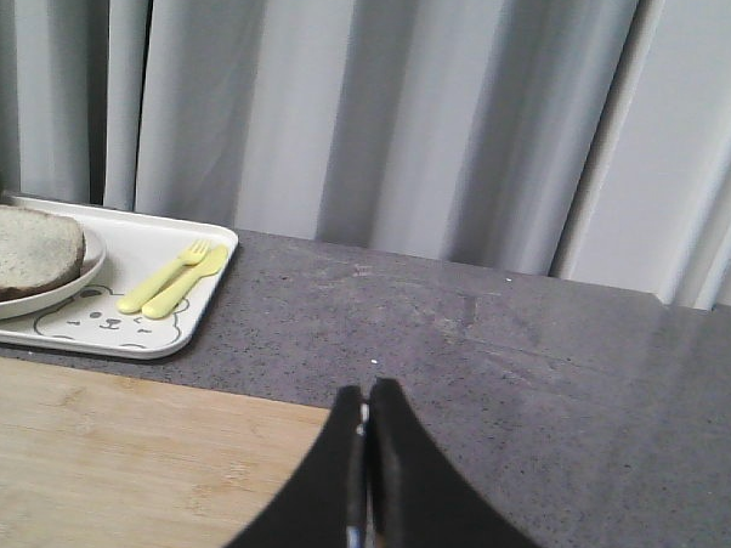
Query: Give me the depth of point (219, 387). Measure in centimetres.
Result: about 45.2 cm
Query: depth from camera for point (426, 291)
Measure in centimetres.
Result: about 65.5 cm
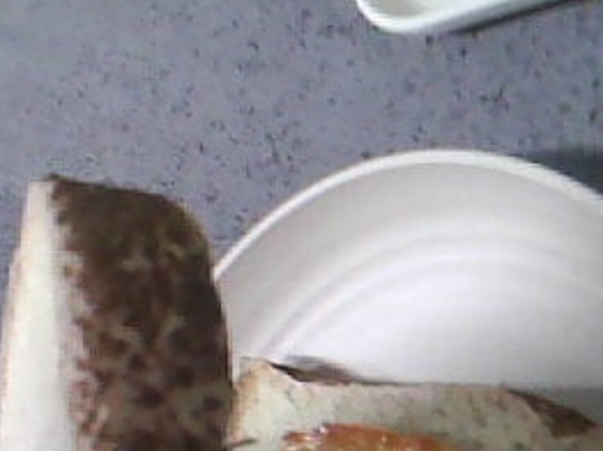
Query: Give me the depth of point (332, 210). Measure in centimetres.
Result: about 25.8 cm
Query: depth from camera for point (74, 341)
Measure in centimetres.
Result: about 10.1 cm
